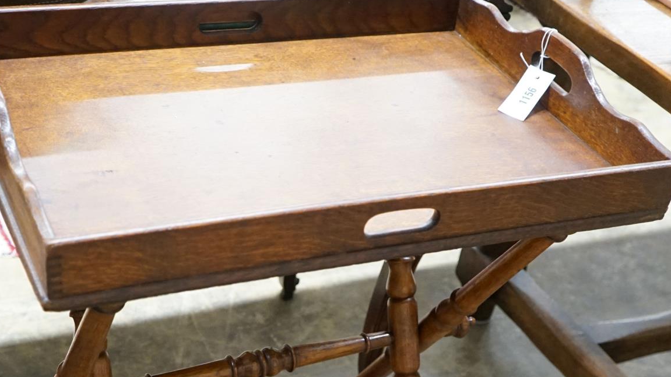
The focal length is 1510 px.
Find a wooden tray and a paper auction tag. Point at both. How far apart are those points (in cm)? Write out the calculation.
Wooden tray: pixel (280, 137), depth ≈ 154.2 cm
Paper auction tag: pixel (526, 92), depth ≈ 162.3 cm
Gap across the image ≈ 27.0 cm
Depth gap = 162.3 − 154.2 = 8.1 cm
Straight-line distance = √(gap across the image² + depth gap²) = √(27.0² + 8.1²) = 28.2 cm
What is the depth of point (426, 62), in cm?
171.2
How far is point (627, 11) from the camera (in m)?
1.854
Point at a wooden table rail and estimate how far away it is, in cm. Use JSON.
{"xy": [252, 365], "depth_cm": 165.5}
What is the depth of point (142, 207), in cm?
142.2
